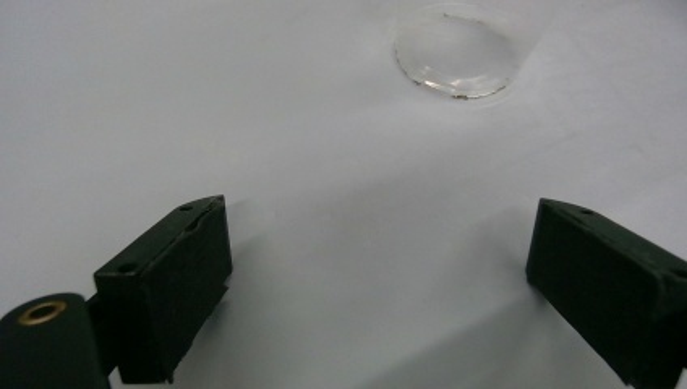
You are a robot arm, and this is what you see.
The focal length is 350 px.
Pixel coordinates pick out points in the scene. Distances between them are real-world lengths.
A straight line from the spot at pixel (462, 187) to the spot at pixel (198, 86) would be 0.10 m long.
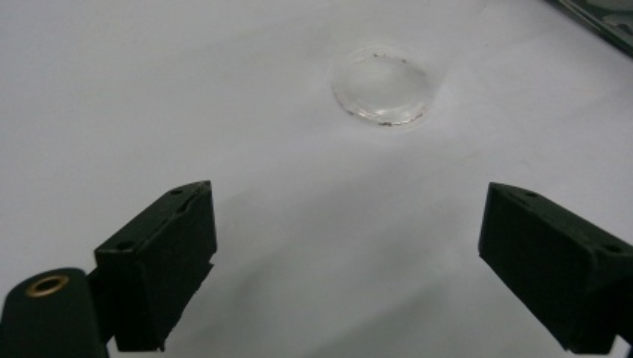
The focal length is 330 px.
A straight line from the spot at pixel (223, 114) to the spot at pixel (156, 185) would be 0.04 m long.
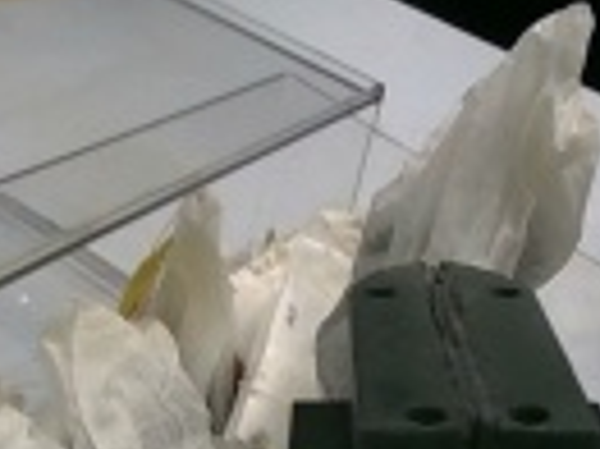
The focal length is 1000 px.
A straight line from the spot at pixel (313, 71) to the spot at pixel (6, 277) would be 0.12 m long.
